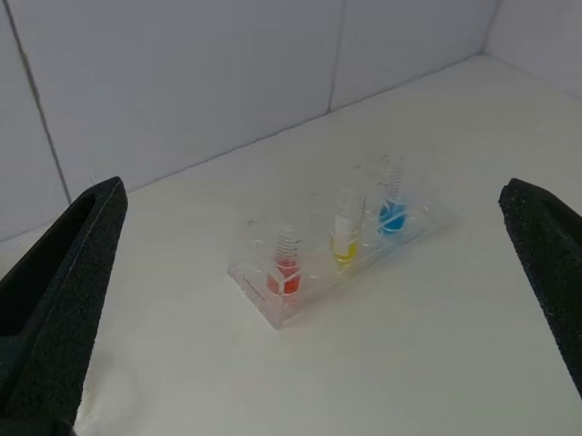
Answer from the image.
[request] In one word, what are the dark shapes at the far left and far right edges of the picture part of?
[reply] Gripper
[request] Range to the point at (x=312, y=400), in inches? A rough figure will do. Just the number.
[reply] 16
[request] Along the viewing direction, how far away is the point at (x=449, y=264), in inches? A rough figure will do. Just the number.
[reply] 21
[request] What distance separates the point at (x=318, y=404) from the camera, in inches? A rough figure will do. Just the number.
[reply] 16
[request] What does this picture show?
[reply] A clear plastic holder with three small containers coloured red, yellow and blue sits on a pale surface, with dark gripper fingers at the sides.
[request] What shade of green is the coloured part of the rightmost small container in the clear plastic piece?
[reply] It's blue, not green.
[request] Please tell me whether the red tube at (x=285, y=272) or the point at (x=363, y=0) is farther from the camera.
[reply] point at (x=363, y=0)
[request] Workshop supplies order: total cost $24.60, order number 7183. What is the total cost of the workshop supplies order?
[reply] The total cost is $24.60.
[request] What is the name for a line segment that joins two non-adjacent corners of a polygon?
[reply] It is called a diagonal.
